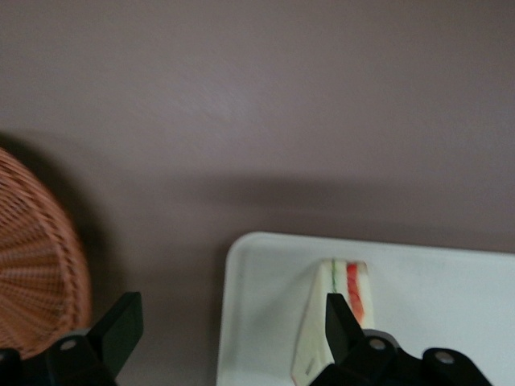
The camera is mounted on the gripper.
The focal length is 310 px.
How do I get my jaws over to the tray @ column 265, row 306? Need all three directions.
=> To get to the tray @ column 265, row 306: 2 centimeters right, 9 centimeters down and 16 centimeters forward.
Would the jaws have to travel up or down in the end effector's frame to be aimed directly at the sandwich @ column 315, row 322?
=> In the end effector's frame, pointing straight at the sandwich @ column 315, row 322 requires the gripper to move down.
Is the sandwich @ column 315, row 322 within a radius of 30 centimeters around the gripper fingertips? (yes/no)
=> Yes.
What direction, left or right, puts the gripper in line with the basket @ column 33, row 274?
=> left
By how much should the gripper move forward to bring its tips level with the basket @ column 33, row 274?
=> Around 14 centimeters to go.
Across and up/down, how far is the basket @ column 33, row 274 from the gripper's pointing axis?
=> To line the gripper up with the basket @ column 33, row 274 in its own frame, it should move 21 centimeters left and 5 centimeters down.
